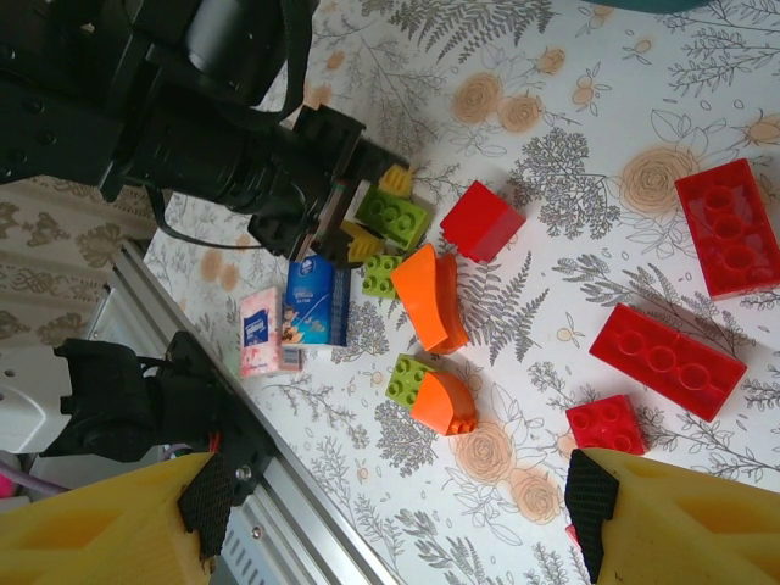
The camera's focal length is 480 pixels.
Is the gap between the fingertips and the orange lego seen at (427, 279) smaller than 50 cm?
Yes
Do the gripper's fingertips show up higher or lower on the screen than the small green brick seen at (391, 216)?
Lower
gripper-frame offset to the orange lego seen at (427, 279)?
Right: 2.3 cm, down: 5.4 cm and forward: 22.0 cm
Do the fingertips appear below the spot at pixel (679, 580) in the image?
No
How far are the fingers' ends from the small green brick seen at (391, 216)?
28.8 cm
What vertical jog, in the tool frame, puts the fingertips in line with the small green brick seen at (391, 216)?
Down: 3.0 cm
